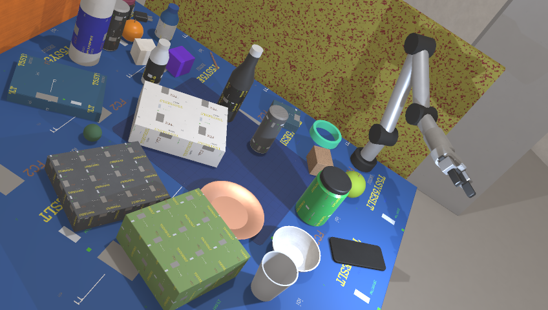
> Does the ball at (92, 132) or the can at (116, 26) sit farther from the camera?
can
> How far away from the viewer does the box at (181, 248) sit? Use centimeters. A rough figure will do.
106
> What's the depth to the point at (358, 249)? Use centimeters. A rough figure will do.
137
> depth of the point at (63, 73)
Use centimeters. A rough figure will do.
131
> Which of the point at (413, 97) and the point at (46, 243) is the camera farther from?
point at (413, 97)
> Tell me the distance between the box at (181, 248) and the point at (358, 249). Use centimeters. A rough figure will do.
49
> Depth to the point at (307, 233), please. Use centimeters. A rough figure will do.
129
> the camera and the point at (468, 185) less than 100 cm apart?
Nope.
